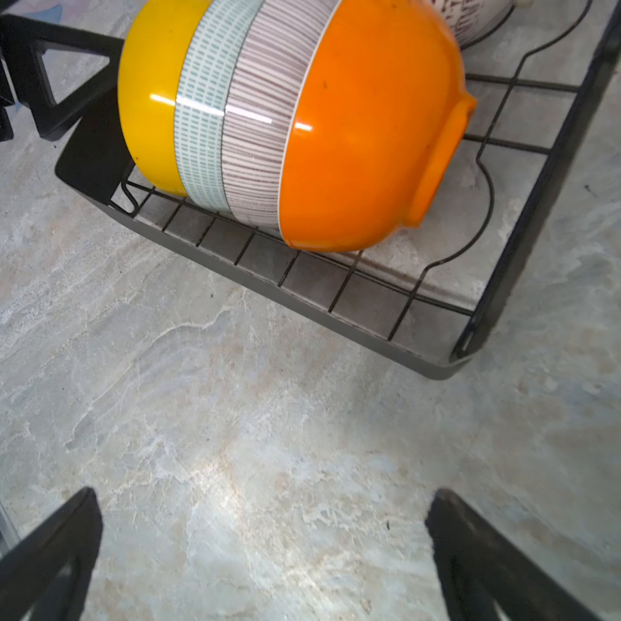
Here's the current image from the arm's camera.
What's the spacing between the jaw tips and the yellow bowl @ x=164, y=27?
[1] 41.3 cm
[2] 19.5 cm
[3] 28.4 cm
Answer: [2] 19.5 cm
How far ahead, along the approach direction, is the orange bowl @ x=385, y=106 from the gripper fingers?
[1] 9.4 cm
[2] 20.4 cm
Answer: [1] 9.4 cm
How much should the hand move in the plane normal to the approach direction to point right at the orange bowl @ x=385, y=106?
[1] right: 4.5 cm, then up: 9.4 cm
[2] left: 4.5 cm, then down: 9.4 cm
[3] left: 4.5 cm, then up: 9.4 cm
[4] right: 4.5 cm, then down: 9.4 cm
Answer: [1] right: 4.5 cm, then up: 9.4 cm
